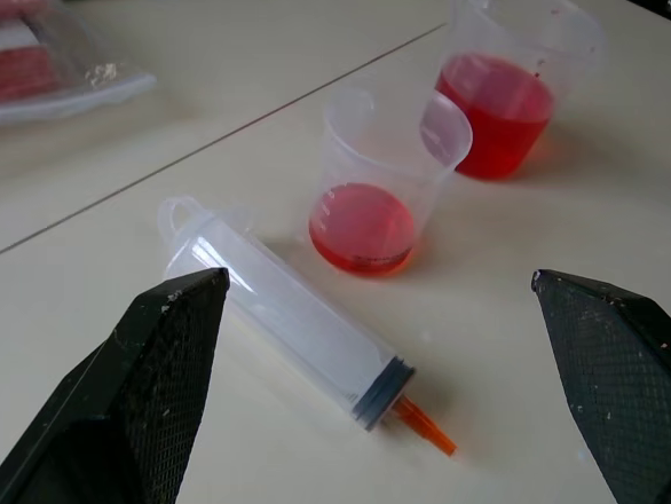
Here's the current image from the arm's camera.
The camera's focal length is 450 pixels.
Operator: What's the depth to point (480, 12)? Give it in inches.
Robot: 11.5
Operator: how far past point (181, 331) is point (214, 136), depth-wise
Give it in inches.
Robot: 9.3
Operator: Between point (424, 191) and point (152, 446), which is at greater depth?
Robot: point (424, 191)
Operator: How far do you reckon point (30, 431) is from point (152, 446)? Give it in inches.
Robot: 0.6
Operator: Okay, point (30, 431) versus point (186, 160): which one's closer to the camera?
Robot: point (30, 431)
